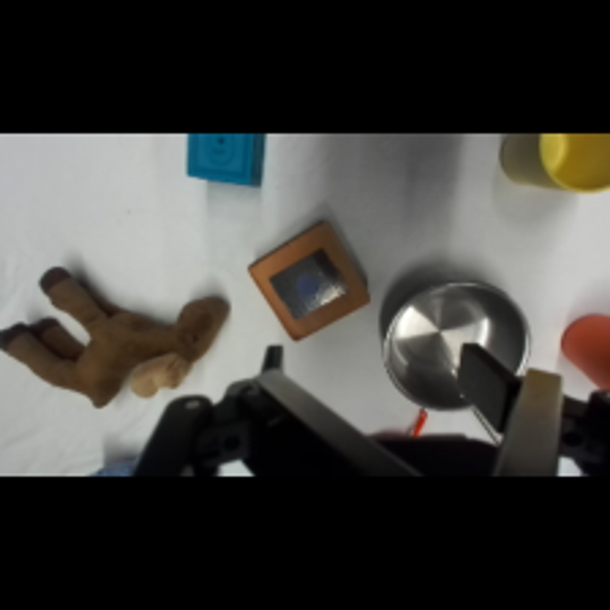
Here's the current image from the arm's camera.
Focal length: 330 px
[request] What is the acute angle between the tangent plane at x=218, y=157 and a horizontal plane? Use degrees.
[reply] 2°
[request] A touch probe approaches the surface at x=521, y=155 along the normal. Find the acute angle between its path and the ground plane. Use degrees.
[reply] 8°
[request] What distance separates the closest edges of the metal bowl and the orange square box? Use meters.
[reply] 0.036m
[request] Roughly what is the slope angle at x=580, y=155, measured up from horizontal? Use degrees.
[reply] 82°
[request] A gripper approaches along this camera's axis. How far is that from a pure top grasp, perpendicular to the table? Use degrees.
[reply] 14°
